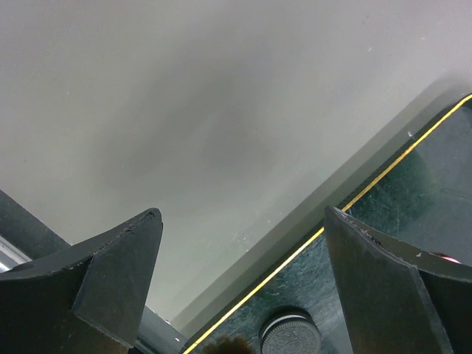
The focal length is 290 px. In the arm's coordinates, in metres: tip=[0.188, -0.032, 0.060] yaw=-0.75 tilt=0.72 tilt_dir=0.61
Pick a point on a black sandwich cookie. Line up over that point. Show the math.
Black sandwich cookie: pixel (290, 335)
Going straight down, the gripper lands at: (229, 192)
Error right in the image ≈ 0.042 m
Error up in the image ≈ -0.106 m
Image right, in the arm's axes = (cos(yaw), sin(yaw)) = (cos(-0.75), sin(-0.75)) = (0.732, -0.682)
Image up, in the arm's axes = (-sin(yaw), cos(yaw)) = (0.682, 0.732)
Move = error right × image right + error up × image up = 0.042 × (0.732, -0.682) + (-0.106) × (0.682, 0.732) = (-0.042, -0.106) m
Goal = tip + move = (0.188, -0.032) + (-0.042, -0.106) = (0.146, -0.138) m
Distance to move = √((-0.042)² + (-0.106)²) = 0.114 m
Already lined up (within 0.02 m)? 0.114 ≥ 0.02, so no
